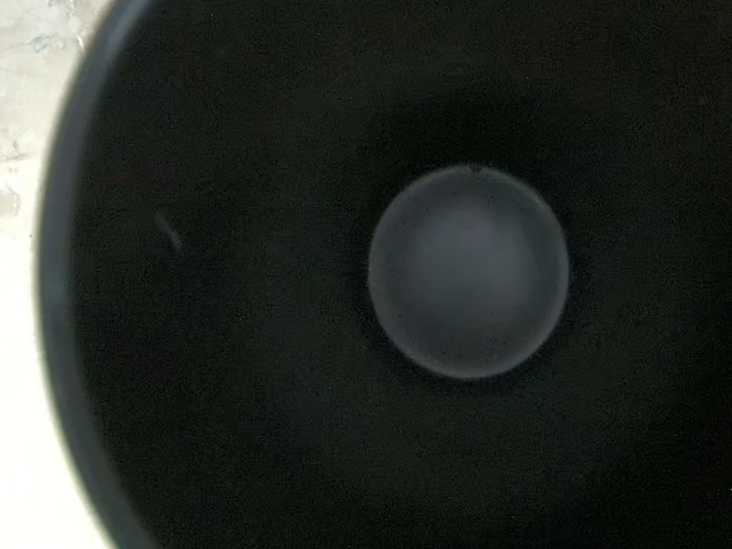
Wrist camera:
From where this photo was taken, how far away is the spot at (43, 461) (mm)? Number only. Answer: 273
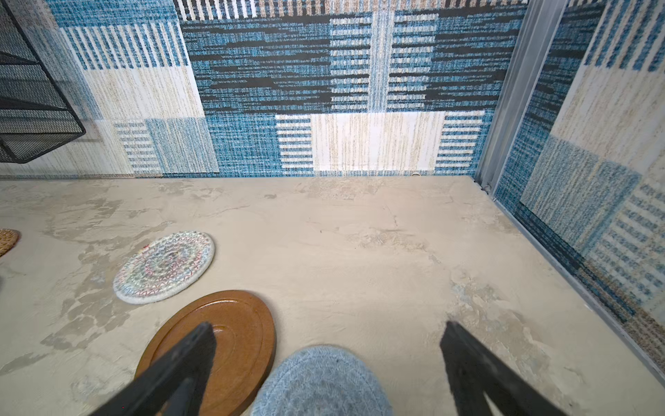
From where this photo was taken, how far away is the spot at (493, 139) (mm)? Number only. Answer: 434
